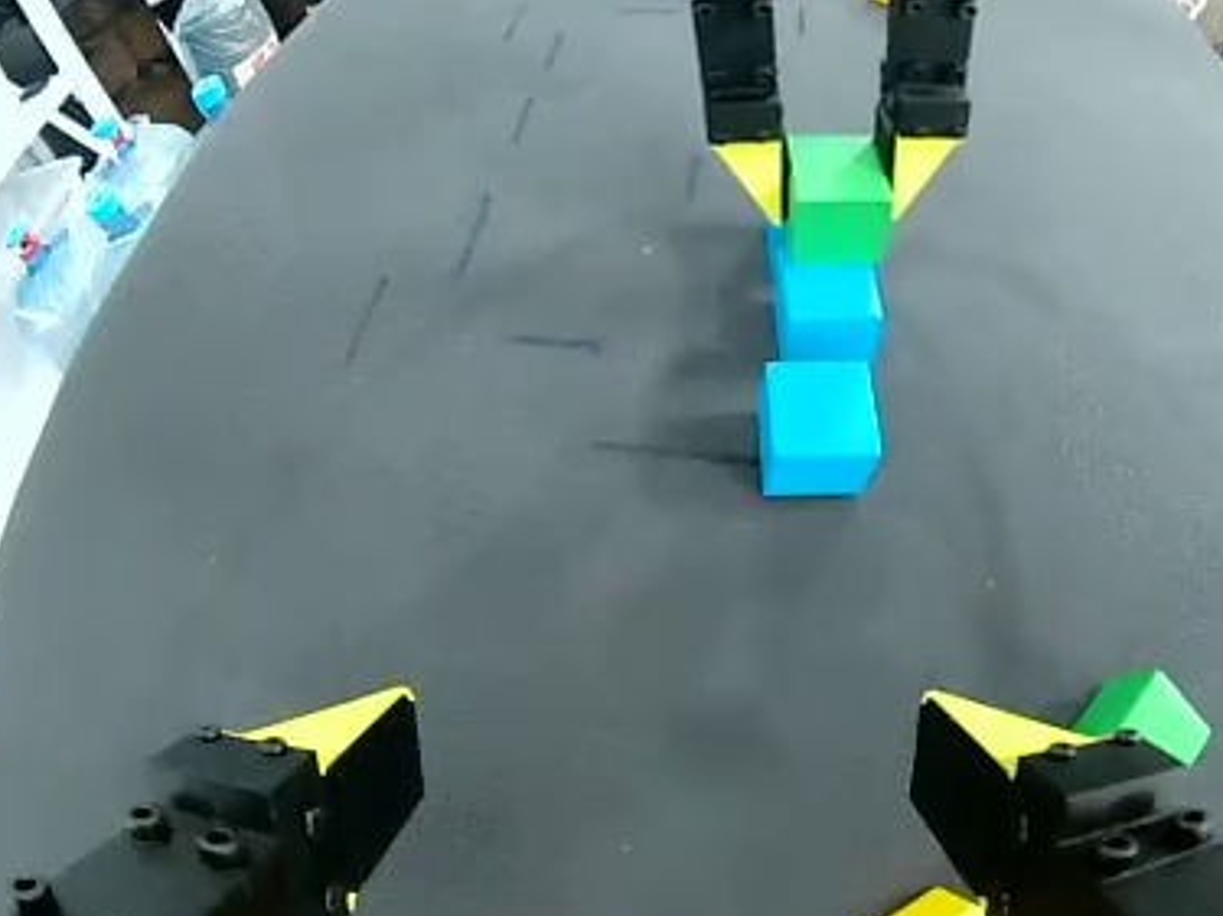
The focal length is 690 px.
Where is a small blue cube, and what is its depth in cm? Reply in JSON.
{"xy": [816, 422], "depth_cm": 18.4}
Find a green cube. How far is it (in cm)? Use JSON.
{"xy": [839, 193], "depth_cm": 18.3}
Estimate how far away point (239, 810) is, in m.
0.061
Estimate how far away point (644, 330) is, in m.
0.234
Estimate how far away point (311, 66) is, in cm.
33.6
